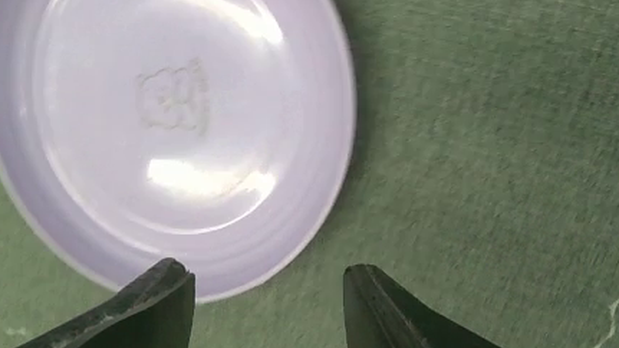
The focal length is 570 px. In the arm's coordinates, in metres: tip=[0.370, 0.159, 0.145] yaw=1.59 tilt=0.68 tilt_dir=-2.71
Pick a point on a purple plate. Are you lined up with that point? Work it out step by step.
Purple plate: pixel (168, 82)
Where the gripper would land if lowered vertically: (344, 186)
Offset right in the picture ≈ -0.096 m
Offset up in the picture ≈ 0.042 m
Picture right, in the arm's axes = (cos(yaw), sin(yaw)) = (cos(1.59), sin(1.59)) = (-0.019, 1.000)
Picture up, in the arm's axes = (-sin(yaw), cos(yaw)) = (-1.000, -0.019)
Move = offset right · picture right + offset up · picture up = -0.096 · (-0.019, 1.000) + 0.042 · (-1.000, -0.019) = (-0.040, -0.097) m
Goal = tip + move = (0.370, 0.159) + (-0.040, -0.097) = (0.330, 0.062) m
Length of the move = √((-0.040)² + (-0.097)²) = 0.105 m
Lined up (within 0.02 m)? 0.105 ≥ 0.02, so no
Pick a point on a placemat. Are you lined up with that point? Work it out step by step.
Placemat: pixel (542, 184)
Where the gripper would land if lowered vertically: (344, 186)
Offset right in the picture ≈ 0.082 m
Offset up in the picture ≈ 0.001 m
Picture right, in the arm's axes = (cos(yaw), sin(yaw)) = (cos(1.59), sin(1.59)) = (-0.019, 1.000)
Picture up, in the arm's axes = (-sin(yaw), cos(yaw)) = (-1.000, -0.019)
Move = offset right · picture right + offset up · picture up = 0.082 · (-0.019, 1.000) + 0.001 · (-1.000, -0.019) = (-0.003, 0.082) m
Goal = tip + move = (0.370, 0.159) + (-0.003, 0.082) = (0.367, 0.241) m
Length of the move = √((-0.003)² + 0.082²) = 0.082 m
Lined up (within 0.02 m)? 0.082 ≥ 0.02, so no
